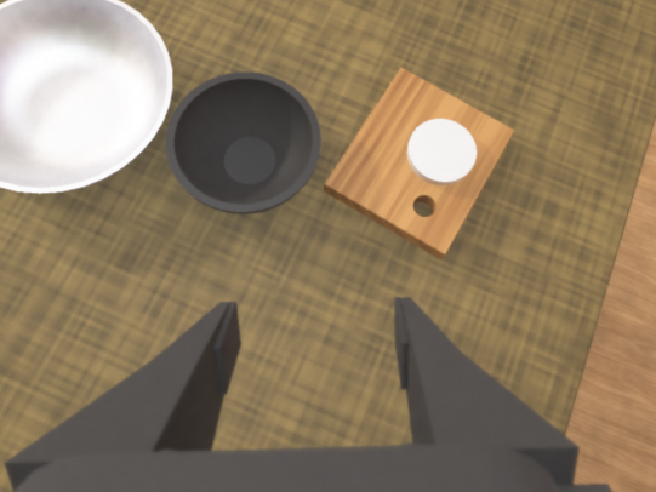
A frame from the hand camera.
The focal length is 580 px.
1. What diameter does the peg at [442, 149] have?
roughly 4.5 cm
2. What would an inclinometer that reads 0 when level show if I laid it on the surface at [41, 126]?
roughly 0°
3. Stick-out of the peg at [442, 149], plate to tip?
roughly 0.7 cm
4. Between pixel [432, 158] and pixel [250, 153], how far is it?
roughly 12.3 cm
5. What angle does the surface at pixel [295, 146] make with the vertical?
roughly 47°
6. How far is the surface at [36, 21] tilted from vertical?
roughly 39°
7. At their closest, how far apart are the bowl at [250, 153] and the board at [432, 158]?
roughly 1.3 cm
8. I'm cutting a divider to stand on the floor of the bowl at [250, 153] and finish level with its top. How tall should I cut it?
roughly 3.3 cm
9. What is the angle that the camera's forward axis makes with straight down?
roughly 15°
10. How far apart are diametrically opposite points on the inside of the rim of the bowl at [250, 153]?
roughly 8.5 cm
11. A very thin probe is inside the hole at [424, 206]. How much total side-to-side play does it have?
roughly 1.5 cm
